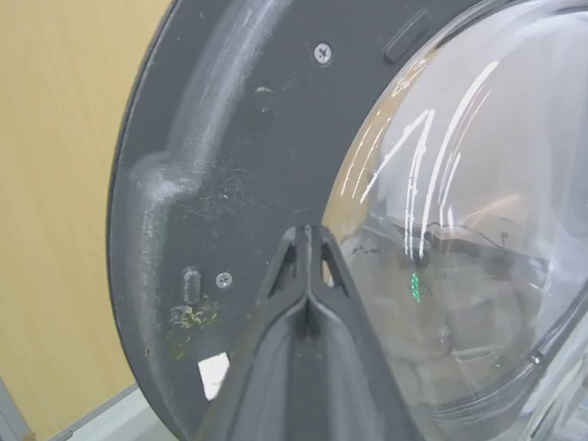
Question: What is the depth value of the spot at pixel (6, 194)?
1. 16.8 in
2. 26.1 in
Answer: 1.

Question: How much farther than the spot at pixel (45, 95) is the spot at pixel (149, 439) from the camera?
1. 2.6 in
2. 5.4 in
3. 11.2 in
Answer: 3.

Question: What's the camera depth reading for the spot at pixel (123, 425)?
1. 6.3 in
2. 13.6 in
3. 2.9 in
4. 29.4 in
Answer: 4.

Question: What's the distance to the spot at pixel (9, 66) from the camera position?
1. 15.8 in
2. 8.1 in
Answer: 1.

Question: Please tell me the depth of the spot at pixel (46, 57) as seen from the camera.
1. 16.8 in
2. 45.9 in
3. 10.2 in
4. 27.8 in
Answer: 1.

